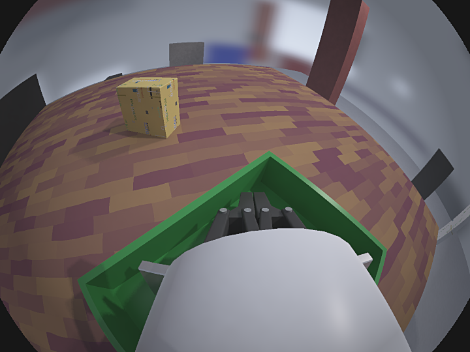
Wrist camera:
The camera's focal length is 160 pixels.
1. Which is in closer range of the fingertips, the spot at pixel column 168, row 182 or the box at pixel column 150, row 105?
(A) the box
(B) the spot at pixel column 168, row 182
B
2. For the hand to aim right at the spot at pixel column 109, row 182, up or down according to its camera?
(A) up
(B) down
A
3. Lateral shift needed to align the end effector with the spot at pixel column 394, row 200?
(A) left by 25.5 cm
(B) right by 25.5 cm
B
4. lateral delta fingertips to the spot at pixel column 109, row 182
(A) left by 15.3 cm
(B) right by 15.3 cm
A
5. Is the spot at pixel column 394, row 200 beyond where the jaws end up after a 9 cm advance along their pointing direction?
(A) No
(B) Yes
A
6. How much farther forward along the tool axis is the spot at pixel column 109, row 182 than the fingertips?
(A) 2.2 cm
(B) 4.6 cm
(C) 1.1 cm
C
